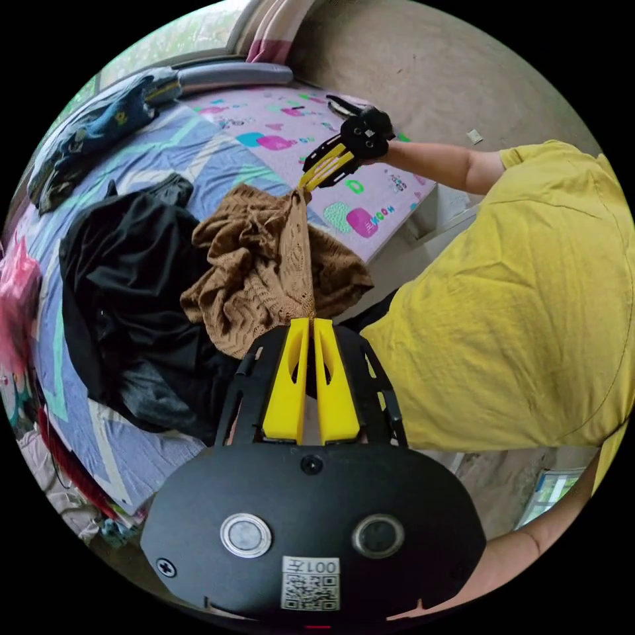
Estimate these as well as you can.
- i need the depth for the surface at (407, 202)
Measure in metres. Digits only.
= 0.81
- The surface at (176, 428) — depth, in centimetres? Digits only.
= 26
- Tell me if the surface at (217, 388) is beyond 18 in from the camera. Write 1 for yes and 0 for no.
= 0
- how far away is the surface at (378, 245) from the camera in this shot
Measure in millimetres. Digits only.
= 643
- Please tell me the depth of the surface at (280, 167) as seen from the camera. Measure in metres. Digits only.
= 0.56
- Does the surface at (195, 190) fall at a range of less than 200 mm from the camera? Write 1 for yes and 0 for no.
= 0
